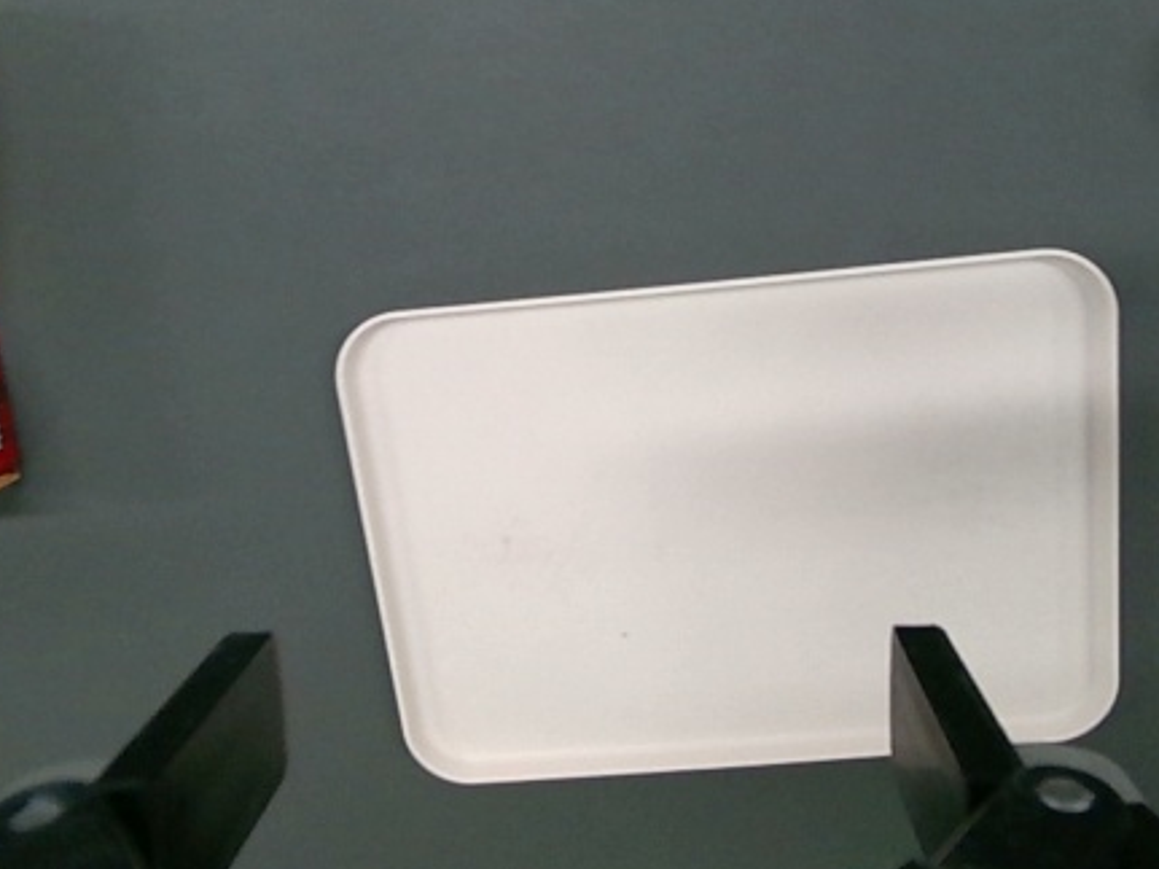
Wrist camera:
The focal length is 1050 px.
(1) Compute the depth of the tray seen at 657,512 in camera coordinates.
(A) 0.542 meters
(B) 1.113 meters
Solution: (A) 0.542 meters
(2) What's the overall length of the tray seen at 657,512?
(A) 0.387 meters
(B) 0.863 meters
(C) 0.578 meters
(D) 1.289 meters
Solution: (A) 0.387 meters
